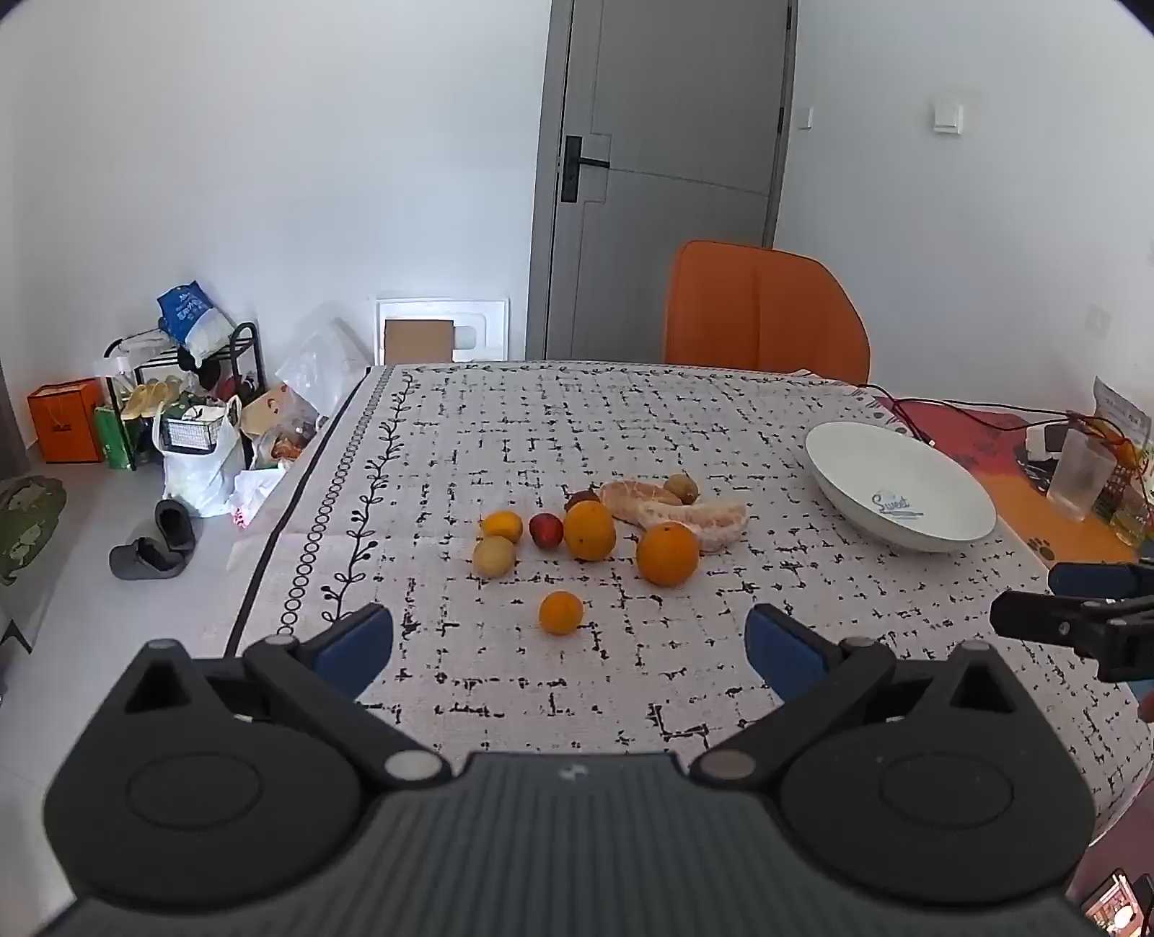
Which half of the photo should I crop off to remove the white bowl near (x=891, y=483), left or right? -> right
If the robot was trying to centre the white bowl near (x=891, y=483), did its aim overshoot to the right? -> no
